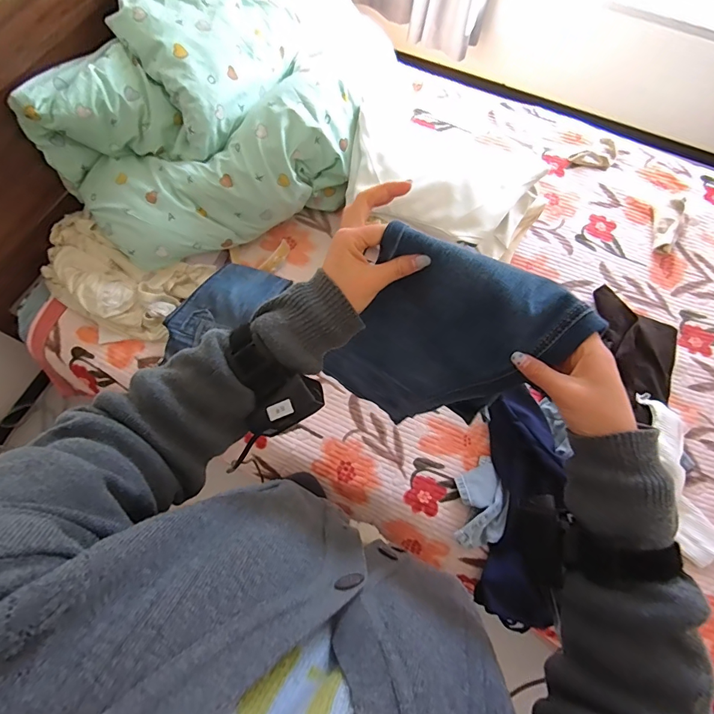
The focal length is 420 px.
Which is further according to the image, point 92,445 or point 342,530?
point 342,530

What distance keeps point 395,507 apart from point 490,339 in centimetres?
73.6

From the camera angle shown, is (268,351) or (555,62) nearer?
(268,351)

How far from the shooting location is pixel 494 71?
1.923 meters

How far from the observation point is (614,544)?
30.8 cm

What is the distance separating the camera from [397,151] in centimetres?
114.1

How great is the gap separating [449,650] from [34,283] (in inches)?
54.97

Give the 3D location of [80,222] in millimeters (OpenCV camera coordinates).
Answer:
(-773, -377, 1162)

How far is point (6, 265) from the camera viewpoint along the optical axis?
1100 millimetres

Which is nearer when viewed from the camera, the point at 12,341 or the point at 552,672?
the point at 552,672

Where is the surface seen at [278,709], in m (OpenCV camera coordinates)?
(-0.038, 0.172, 0.203)

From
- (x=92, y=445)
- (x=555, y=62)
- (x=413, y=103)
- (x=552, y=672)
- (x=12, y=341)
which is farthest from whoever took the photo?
(x=555, y=62)

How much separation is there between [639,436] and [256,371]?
0.303 m

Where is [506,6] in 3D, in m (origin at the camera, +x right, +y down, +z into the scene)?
(0.620, -1.448, 1.721)

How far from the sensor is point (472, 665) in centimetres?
26.6

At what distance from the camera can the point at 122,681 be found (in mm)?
164

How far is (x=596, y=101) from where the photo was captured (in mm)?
1904

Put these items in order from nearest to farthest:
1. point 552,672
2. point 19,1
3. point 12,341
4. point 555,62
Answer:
1. point 552,672
2. point 19,1
3. point 12,341
4. point 555,62

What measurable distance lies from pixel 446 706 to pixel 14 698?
0.191 metres

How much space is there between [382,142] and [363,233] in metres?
0.938

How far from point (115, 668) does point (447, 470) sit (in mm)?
945

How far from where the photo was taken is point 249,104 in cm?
116.9

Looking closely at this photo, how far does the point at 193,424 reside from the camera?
1.159 feet
